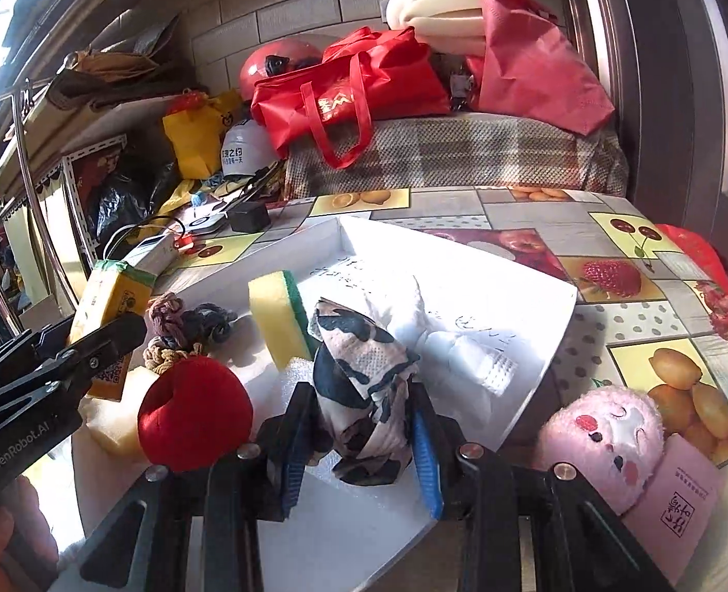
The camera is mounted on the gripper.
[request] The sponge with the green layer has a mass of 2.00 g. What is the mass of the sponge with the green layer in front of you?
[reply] The sponge with the green layer has a mass of 2.00 g.
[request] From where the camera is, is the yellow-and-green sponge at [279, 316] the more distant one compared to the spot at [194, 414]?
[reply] Yes
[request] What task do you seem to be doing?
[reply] Picking up or placing a patterned cloth bundle
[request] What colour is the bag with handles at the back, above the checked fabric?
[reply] The bag with handles is red.
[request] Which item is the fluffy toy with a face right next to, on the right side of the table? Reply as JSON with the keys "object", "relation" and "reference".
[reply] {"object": "fluffy toy", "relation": "next to", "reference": "pink card"}
